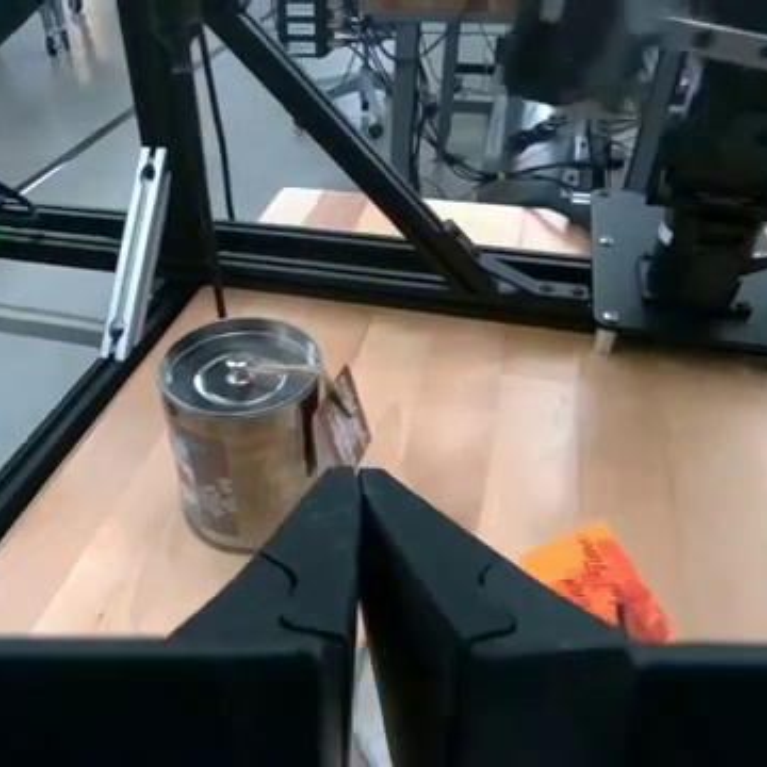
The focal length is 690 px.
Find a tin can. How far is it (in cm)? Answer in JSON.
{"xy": [241, 371], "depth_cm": 31.1}
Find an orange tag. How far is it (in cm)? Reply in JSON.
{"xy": [582, 565], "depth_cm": 20.5}
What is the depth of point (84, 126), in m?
3.301
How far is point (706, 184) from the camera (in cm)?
38.8
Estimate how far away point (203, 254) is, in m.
0.534
